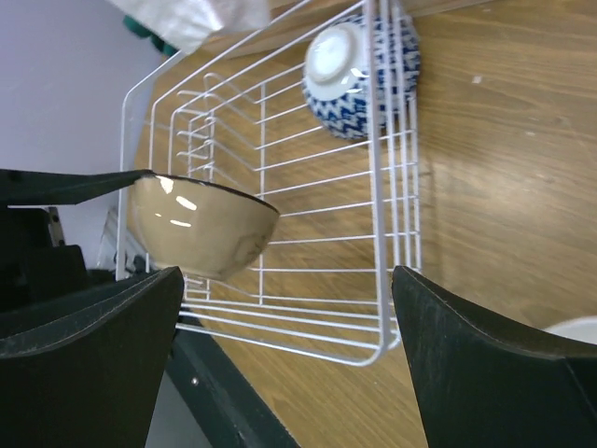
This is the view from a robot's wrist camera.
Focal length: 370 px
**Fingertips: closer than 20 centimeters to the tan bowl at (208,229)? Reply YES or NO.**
YES.

